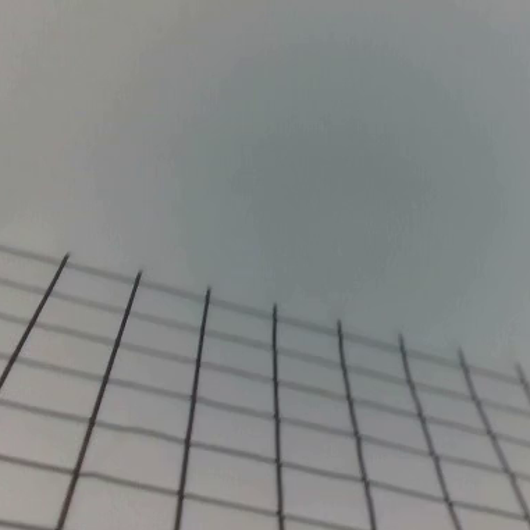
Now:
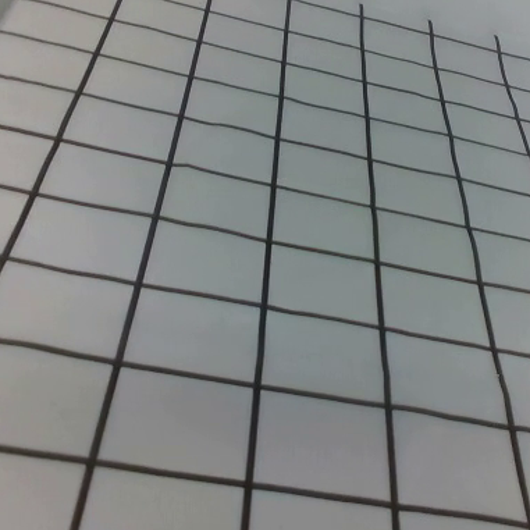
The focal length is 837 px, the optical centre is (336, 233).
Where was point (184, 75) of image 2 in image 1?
[99, 378]
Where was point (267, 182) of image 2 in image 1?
[175, 491]
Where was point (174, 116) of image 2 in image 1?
[85, 421]
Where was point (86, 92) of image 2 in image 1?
[0, 398]
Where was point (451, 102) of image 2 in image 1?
[358, 400]
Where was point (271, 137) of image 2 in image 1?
[182, 441]
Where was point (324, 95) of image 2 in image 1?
[236, 395]
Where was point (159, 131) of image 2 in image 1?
[68, 438]
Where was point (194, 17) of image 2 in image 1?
[113, 319]
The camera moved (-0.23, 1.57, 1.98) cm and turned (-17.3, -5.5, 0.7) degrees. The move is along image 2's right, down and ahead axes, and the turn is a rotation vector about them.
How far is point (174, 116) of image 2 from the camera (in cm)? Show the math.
In image 1: (85, 421)
Lens distortion: small
Corrected for the turn = (85, 421) rotated by (17.3, 5.5, -0.7) degrees = (176, 166)
Shift in y = 166 - 116 = 50 px
Pixels from centre = 166 - 233 = -67 px
Depth = (focal length · move down - pixels from centre · move ahead) / shift = (837 · 1.57 - (-67) · 1.98) / 50 = (1314.09 - (-132.66)) / 50 = 1446.75 / 50 = 28.9 cm
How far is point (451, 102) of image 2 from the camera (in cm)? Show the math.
In image 1: (358, 400)
Lens distortion: small
Corrected for the turn = (358, 400) rotated by (17.3, 5.5, -0.7) degrees = (439, 144)
Shift in y = 144 - 102 = 42 px
Pixels from centre = 144 - 233 = -89 px
Depth = (focal length · move down - pixels from centre · move ahead) / shift = (837 · 1.57 - (-89) · 1.98) / 42 = (1314.09 - (-176.22)) / 42 = 1490.31 / 42 = 35.5 cm
